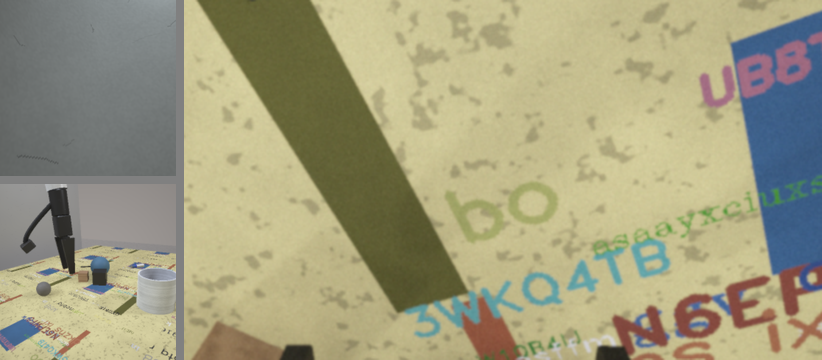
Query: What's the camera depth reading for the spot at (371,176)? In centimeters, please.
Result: The spot at (371,176) is at a depth of 13.2 cm.
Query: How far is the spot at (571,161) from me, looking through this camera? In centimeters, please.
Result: The camera is separated from the spot at (571,161) by 13.3 cm.
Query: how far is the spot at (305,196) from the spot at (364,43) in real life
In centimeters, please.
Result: The vector from the spot at (364,43) to the spot at (305,196) has a length of 4.1 cm.
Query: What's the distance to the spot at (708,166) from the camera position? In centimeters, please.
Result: From the lens, the spot at (708,166) is about 13.6 cm away.
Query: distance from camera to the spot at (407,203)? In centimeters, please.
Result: The range from the camera to the spot at (407,203) is 13.6 cm.
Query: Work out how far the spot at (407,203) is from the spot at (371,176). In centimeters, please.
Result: The 3D distance between the spot at (407,203) and the spot at (371,176) comes to 1.1 cm.
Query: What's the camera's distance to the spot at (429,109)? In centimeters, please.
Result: The spot at (429,109) sits 12.3 cm from the camera.
